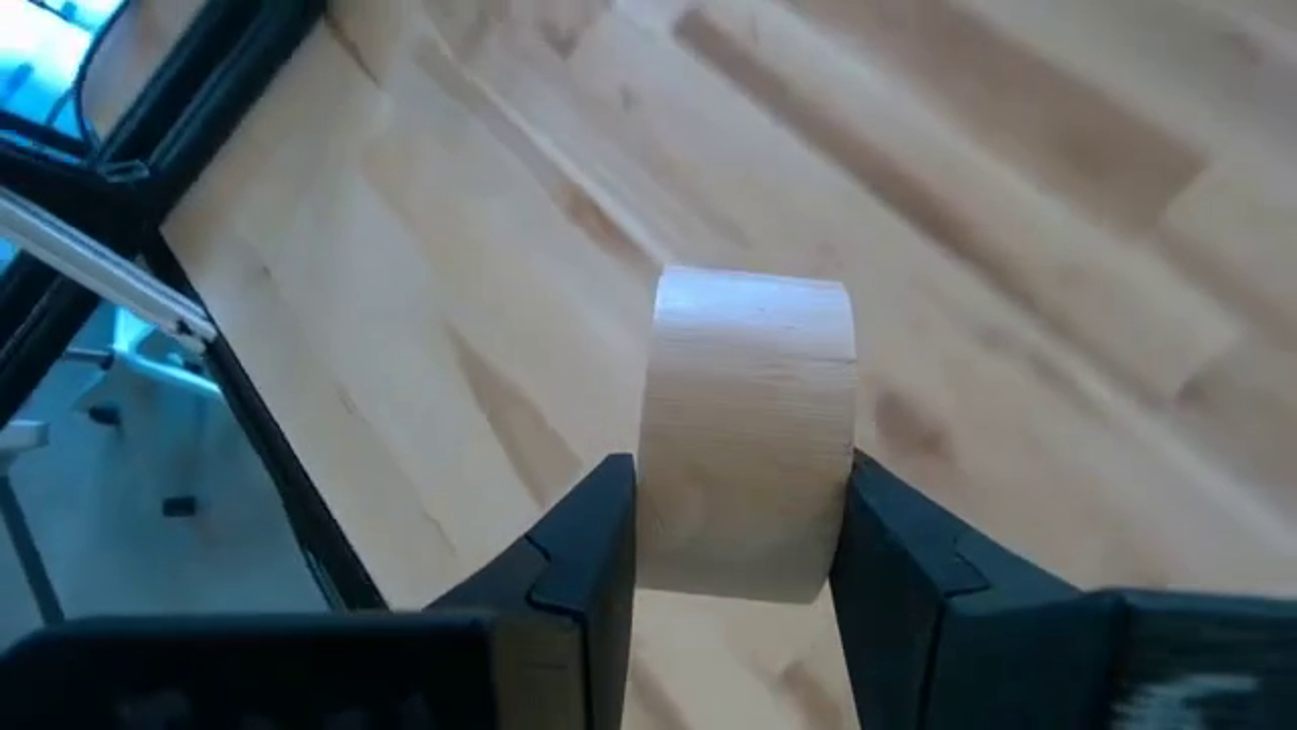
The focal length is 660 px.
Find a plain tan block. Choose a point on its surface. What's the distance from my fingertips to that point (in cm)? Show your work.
Where the fingertips would meet: at (725, 479), depth: about 10.9 cm
Plain tan block: at (748, 434), depth: about 9.4 cm
Ahead = object depth - fingertip depth = 9.4 - 10.9 = -1.5 cm
Right of the fingertips: about 0.2 cm
Down from the fingertips: about -0.9 cm
Straight-line distance = sqrt(ahead^2 + right^2 + down^2) = sqrt((-1.5)^2 + 0.2^2 + (-0.9)^2) = 1.8 cm
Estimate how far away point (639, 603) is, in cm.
29.5
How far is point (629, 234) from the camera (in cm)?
32.5
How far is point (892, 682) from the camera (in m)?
0.070
